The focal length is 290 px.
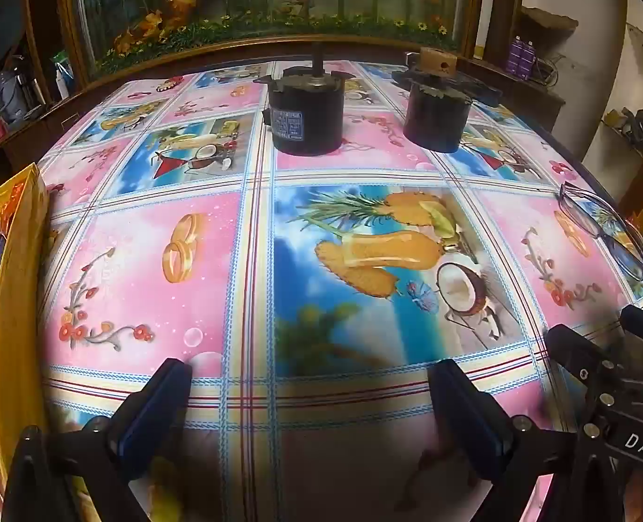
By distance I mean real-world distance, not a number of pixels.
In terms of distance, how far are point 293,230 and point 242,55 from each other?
118.4 centimetres

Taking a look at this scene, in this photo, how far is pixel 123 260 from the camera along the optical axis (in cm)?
14.8

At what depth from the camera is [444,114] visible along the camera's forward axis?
0.212 meters

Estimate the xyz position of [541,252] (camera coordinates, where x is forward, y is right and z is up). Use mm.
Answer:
(164, 161, 9)

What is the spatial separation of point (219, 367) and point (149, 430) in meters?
0.048

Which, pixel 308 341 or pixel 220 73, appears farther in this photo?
pixel 220 73

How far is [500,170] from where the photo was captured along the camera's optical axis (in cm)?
23.2

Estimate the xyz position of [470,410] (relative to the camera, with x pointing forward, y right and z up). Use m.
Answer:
(0.073, 0.048, -0.046)

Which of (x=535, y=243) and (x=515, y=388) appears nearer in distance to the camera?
(x=515, y=388)

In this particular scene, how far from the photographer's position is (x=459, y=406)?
8.1 cm

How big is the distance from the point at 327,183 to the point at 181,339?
0.137m

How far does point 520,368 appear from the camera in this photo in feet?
0.368

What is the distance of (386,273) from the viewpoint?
0.484 ft

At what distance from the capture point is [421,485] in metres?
0.081

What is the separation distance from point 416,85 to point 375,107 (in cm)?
9.4

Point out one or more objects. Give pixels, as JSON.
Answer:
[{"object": "yellow bag", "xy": [16, 289]}]

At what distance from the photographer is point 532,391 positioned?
0.340 ft

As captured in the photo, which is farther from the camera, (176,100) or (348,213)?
(176,100)
